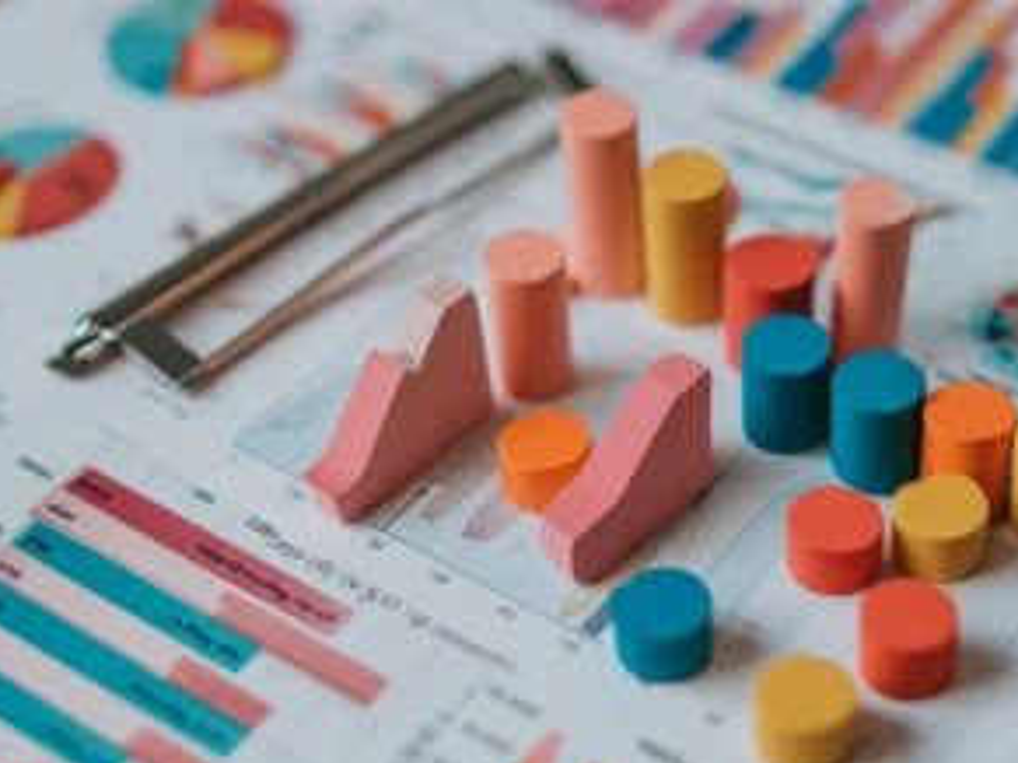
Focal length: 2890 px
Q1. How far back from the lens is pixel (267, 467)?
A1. 50.3 cm

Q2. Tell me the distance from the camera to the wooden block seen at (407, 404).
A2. 49.5 cm

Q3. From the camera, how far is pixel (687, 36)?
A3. 59.5 cm

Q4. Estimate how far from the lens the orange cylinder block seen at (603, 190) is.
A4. 52.8 cm

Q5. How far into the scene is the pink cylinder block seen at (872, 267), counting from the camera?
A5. 51.1 cm

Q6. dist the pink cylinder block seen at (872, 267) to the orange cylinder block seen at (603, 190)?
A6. 5.4 cm

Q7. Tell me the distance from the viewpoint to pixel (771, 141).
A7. 57.2 cm

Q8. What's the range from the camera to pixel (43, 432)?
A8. 50.7 cm

